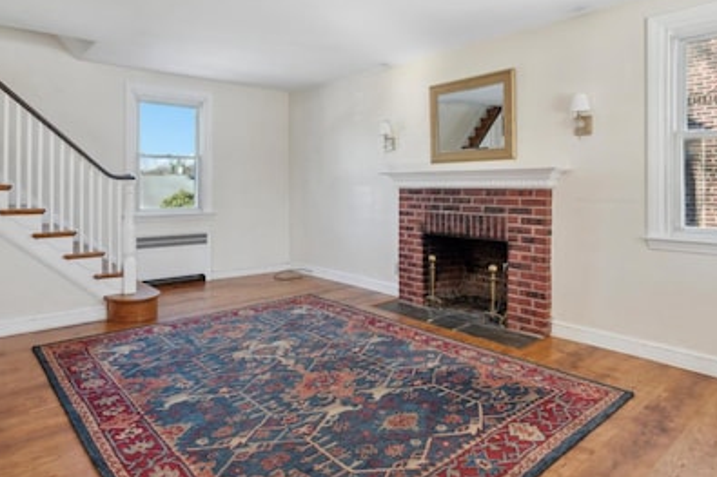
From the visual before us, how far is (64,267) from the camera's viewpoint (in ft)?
13.3

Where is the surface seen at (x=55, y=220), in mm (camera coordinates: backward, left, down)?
(-4349, 2797, -184)

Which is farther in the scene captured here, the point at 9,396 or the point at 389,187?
the point at 389,187

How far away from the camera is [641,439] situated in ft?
7.76

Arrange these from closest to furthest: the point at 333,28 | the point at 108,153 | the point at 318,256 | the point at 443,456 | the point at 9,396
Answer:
the point at 443,456 → the point at 9,396 → the point at 333,28 → the point at 108,153 → the point at 318,256

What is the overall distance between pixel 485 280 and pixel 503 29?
2363 mm

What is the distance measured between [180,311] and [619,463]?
3.60 metres

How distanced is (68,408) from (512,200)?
11.0ft

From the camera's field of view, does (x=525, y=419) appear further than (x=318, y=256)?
No

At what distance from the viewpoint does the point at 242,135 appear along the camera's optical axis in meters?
6.11

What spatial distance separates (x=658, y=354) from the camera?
3.34 meters

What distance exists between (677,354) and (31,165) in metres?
5.32

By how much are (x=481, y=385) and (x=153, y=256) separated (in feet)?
13.2

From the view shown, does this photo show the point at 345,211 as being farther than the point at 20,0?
Yes

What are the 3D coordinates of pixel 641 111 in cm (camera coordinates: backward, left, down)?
(-326, -195, -89)

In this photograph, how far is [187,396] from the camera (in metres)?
2.76

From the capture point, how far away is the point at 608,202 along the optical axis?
11.5ft

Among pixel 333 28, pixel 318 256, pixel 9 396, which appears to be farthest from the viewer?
pixel 318 256

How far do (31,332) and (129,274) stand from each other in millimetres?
832

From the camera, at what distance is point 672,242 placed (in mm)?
3222

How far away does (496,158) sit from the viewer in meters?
4.16

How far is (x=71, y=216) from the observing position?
4348 mm

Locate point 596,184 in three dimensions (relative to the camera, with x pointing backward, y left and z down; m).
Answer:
(-3.56, -1.76, -0.42)
